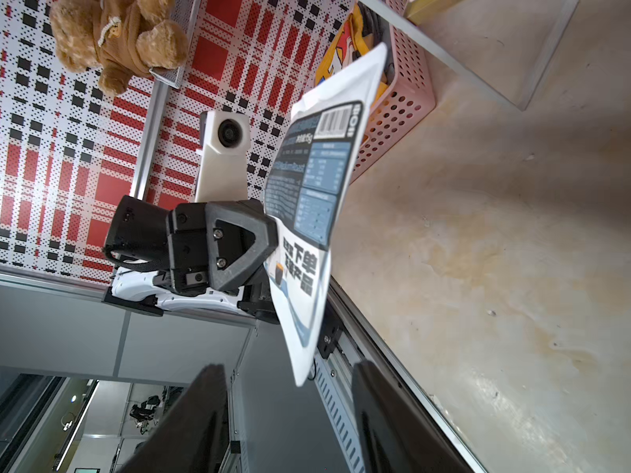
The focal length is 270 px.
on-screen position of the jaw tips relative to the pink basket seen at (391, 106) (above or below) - below
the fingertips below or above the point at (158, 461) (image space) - above
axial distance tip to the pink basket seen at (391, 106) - 353 mm
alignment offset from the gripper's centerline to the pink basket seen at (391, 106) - 149 mm right, then 69 mm up
